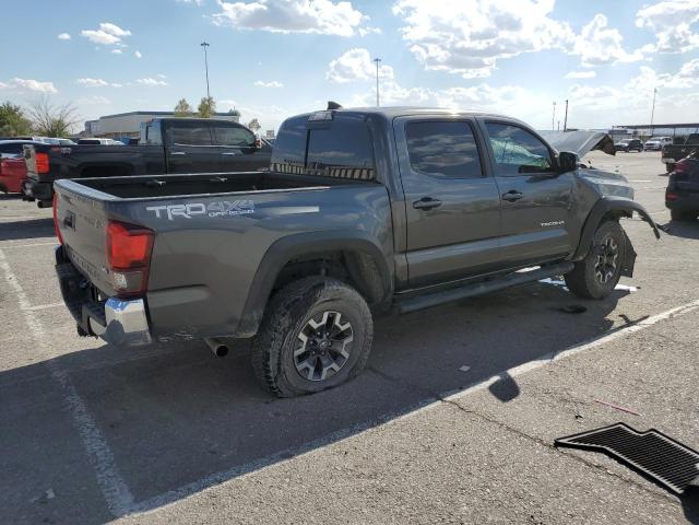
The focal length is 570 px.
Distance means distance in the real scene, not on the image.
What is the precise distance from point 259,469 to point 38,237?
862 centimetres

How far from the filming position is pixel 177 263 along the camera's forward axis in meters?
3.18

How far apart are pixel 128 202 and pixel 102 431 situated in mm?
1407

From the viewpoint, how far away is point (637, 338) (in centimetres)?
487

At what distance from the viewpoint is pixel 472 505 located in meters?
2.69

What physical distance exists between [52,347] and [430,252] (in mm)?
3210

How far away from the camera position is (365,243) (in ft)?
12.8

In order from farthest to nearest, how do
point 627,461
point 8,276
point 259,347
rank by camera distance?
point 8,276 → point 259,347 → point 627,461

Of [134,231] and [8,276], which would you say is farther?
[8,276]

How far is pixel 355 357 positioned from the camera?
4051 millimetres

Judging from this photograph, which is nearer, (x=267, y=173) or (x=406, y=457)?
(x=406, y=457)

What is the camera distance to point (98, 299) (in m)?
3.74

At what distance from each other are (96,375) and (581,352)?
3.74 meters

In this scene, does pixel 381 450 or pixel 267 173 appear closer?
pixel 381 450

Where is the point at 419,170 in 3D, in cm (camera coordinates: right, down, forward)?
(53, -69, 429)

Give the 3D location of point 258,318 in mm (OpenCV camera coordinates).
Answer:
(-564, 348, 3539)

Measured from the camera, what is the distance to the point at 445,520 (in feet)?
8.52

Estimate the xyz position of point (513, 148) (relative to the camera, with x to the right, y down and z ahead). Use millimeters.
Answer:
(1459, -1013, 5078)

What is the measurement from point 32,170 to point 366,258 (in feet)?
29.6

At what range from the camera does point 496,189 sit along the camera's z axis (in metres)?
4.77

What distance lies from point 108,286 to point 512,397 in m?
2.63

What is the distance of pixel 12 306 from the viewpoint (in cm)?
584

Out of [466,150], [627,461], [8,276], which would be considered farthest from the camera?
[8,276]
